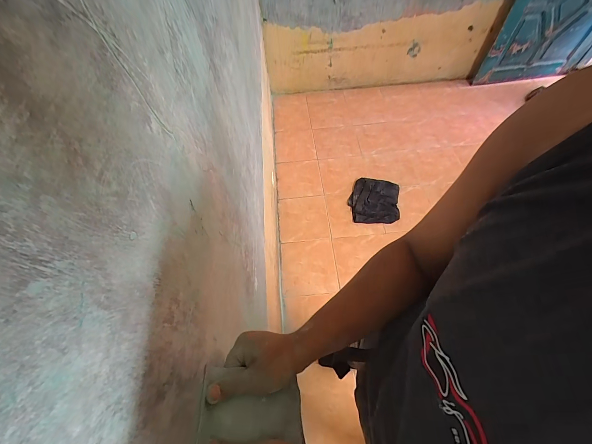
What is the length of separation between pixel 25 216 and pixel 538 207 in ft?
0.927

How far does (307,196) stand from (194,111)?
1344 millimetres

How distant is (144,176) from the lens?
8.76 inches

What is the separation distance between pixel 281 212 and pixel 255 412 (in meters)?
1.334

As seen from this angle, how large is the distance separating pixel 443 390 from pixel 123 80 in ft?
1.145

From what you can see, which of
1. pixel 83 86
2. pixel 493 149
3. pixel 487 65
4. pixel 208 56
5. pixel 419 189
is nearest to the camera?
pixel 83 86

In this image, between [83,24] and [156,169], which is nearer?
[83,24]

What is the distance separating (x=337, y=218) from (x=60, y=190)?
1492 millimetres

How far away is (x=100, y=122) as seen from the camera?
0.177 m

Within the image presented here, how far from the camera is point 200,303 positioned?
0.313 meters

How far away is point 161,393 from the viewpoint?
21.5cm

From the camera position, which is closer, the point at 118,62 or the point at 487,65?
the point at 118,62

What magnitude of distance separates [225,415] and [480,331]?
0.905 ft

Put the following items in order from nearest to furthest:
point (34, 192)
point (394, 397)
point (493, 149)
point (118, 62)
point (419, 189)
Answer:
1. point (34, 192)
2. point (118, 62)
3. point (493, 149)
4. point (394, 397)
5. point (419, 189)

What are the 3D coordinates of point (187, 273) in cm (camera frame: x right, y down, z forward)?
(-11.3, 5.3, 28.5)

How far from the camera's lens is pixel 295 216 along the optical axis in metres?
1.606

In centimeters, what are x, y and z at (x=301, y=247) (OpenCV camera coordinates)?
(3.2, 14.2, 150.7)

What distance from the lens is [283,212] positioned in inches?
64.04

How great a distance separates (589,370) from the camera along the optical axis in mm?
143

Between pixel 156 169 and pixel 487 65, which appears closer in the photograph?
pixel 156 169

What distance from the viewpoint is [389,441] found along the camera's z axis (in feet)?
0.945

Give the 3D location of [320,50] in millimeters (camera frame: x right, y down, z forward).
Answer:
(183, -1281, 2054)

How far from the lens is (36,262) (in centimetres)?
12.5
